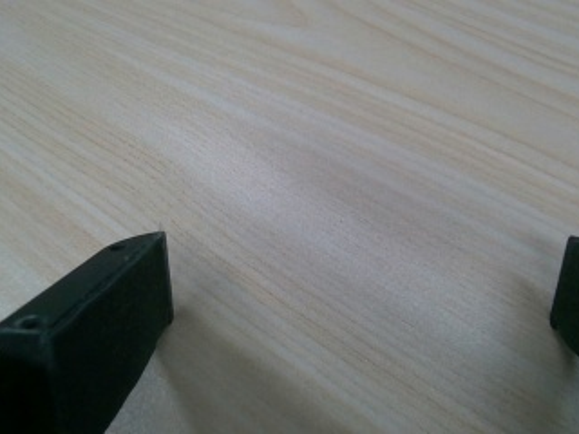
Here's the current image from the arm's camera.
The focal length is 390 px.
**Give me the range from the camera to the point at (13, 324).
1. 10.2 cm
2. 5.4 cm**
2.

**What's the spatial distance between the point at (388, 221) and the point at (13, 324)?
1. 11.9 cm
2. 4.2 cm
3. 5.9 cm
4. 8.4 cm**
4.

**Estimate the real-world distance between the point at (44, 141) and the point at (373, 66).
1. 4.7 cm
2. 7.2 cm
3. 10.9 cm**
3.

**The point at (366, 205) from the point at (96, 243), distance?
1. 16.9 cm
2. 25.5 cm
3. 11.2 cm
4. 7.4 cm**
4.

**Depth check: which is nearer the camera, the point at (366, 205) or the point at (373, 66)?
1. the point at (366, 205)
2. the point at (373, 66)**
1.

**Estimate the camera's range to the point at (44, 141).
1. 8.6 cm
2. 12.8 cm**
2.

**Please tell me the depth of the point at (109, 174) as seen from the camera.
1. 25.2 cm
2. 12.1 cm
3. 5.8 cm**
2.

**what depth is the point at (388, 221) at
1. 10.8 cm
2. 7.5 cm**
1.

